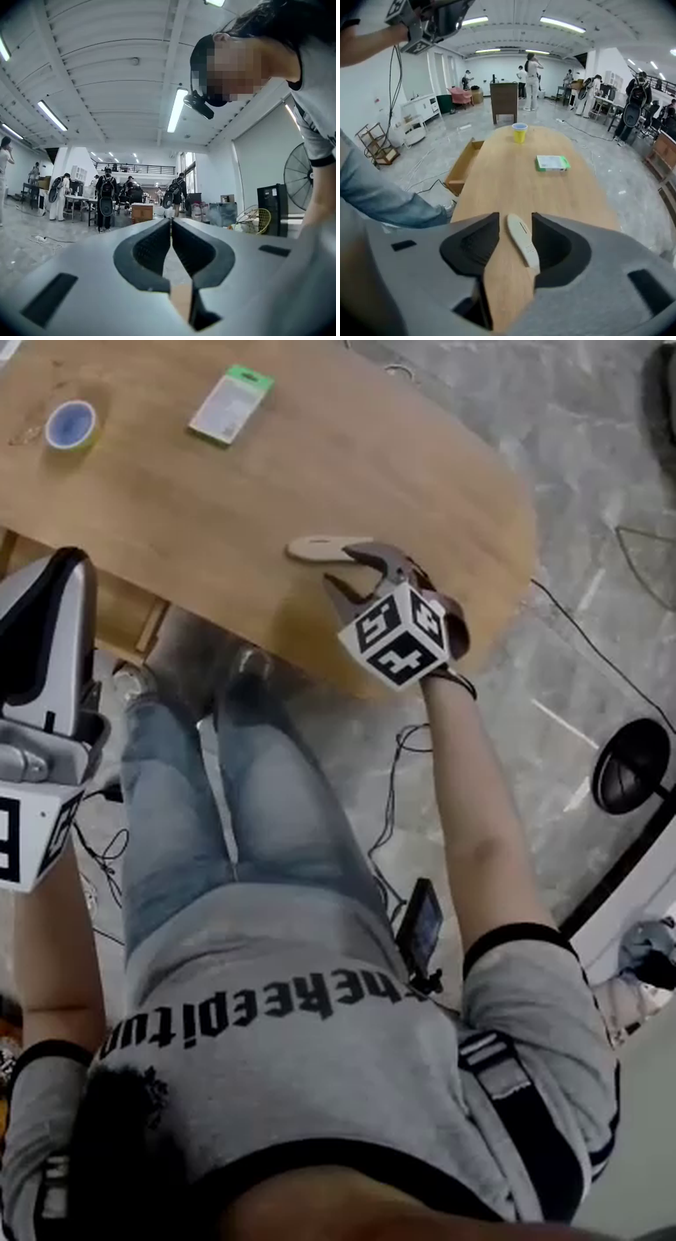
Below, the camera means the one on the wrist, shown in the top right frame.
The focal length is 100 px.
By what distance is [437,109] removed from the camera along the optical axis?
245.0 cm

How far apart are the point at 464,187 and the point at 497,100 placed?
5.803 ft

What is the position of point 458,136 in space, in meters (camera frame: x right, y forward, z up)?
(-0.868, 1.570, 0.548)

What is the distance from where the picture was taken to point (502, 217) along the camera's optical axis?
0.243 m

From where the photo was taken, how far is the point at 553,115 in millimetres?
2339

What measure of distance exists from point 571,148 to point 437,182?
3.831 feet

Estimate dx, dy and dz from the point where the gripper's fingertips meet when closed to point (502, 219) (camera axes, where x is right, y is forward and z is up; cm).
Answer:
(-1.3, 13.0, -8.5)

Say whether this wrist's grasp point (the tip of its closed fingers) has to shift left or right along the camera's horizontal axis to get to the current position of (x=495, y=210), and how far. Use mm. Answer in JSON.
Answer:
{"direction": "left", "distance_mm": 31}

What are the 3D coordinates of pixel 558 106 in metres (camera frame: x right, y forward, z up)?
(2.085, 3.386, 2.562)

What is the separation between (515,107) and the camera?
1.617 metres

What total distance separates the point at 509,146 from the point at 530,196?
275mm

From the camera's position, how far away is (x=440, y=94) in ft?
10.530

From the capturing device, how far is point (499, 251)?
7.35 inches

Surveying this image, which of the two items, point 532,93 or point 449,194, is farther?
point 532,93

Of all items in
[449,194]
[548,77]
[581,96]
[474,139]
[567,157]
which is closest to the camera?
[567,157]

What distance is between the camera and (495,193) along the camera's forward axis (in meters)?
0.294

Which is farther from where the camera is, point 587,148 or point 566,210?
point 587,148

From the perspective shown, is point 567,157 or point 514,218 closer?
point 514,218

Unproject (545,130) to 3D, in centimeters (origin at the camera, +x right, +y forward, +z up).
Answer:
(24.2, 59.2, 24.3)

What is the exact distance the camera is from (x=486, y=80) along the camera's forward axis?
4659 millimetres

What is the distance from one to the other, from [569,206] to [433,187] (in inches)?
43.74

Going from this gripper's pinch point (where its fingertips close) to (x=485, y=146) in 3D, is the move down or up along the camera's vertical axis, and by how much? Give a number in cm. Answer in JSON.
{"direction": "up", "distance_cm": 15.9}

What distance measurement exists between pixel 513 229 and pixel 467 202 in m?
0.152

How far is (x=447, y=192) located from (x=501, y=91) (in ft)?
5.607

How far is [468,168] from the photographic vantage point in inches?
21.74

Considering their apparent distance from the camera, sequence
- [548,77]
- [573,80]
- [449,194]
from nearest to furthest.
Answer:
[449,194] → [573,80] → [548,77]

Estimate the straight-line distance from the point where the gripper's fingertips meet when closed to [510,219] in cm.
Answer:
14.3
